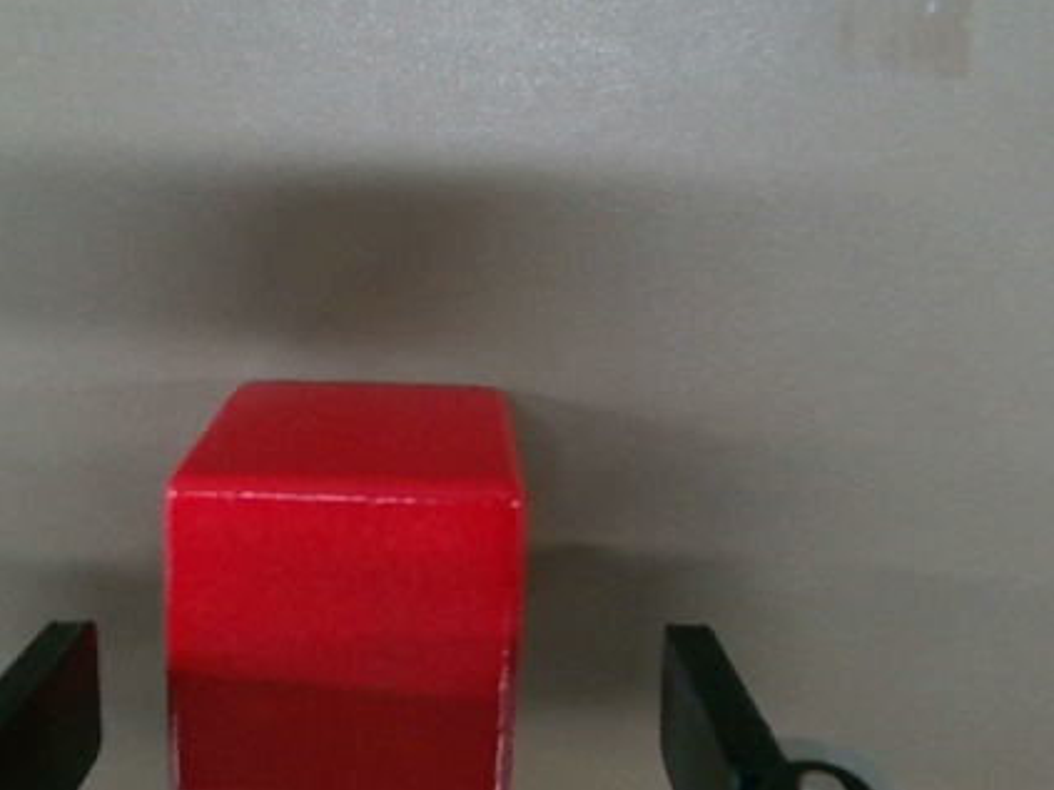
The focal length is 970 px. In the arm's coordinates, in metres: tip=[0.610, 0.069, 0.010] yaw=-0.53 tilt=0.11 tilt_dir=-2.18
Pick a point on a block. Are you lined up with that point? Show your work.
Block: pixel (342, 589)
Going straight down, the gripper lands at: (383, 647)
Error right in the picture ≈ -0.003 m
Error up in the picture ≈ 0.026 m
Picture right, in the arm's axes = (cos(yaw), sin(yaw)) = (cos(-0.53), sin(-0.53)) = (0.863, -0.506)
Picture up, in the arm's axes = (-sin(yaw), cos(yaw)) = (0.506, 0.863)
Move = error right · picture right + error up · picture up = -0.003 · (0.863, -0.506) + 0.026 · (0.506, 0.863) = (0.011, 0.024) m
Target = tip + move = (0.610, 0.069) + (0.011, 0.024) = (0.621, 0.093) m
Length of the move = √(0.011² + 0.024²) = 0.026 m
Lined up (within 0.02 m)? 0.026 ≥ 0.02, so no
